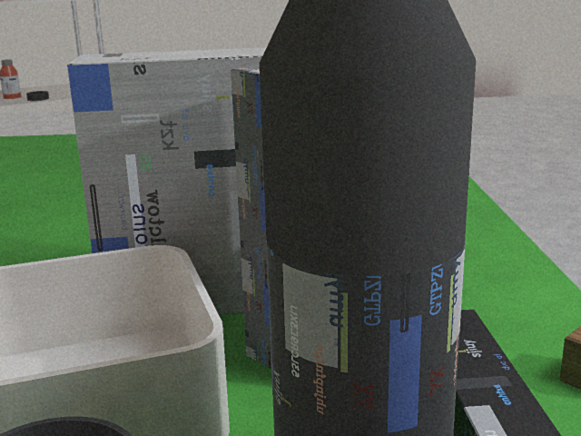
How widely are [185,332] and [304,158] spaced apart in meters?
0.31

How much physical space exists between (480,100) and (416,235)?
463.6cm

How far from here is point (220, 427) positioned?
0.42 metres

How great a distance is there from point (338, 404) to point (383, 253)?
0.235ft

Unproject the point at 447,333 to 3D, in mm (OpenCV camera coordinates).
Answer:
(67, 49, 300)

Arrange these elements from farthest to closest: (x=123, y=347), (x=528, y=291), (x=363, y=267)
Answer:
1. (x=528, y=291)
2. (x=123, y=347)
3. (x=363, y=267)

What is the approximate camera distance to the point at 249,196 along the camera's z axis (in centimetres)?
46.7

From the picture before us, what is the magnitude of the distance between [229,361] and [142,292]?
8.8cm

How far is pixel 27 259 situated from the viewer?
703mm

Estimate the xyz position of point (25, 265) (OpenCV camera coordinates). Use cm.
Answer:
(-19.0, 3.4, 50.5)

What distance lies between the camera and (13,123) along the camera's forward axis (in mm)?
4359

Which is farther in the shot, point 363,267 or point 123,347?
point 123,347

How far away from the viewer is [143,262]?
1.746 feet

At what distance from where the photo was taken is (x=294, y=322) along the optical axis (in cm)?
29.7

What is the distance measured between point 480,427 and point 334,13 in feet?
0.76

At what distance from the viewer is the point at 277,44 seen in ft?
0.89

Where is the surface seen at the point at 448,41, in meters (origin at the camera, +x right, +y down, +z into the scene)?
(0.058, -0.065, 0.260)

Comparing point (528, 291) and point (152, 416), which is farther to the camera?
point (528, 291)

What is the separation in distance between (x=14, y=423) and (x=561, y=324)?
40.0cm

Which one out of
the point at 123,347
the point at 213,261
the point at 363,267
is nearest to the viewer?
the point at 363,267

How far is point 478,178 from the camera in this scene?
3.02 meters

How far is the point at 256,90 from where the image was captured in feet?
1.43
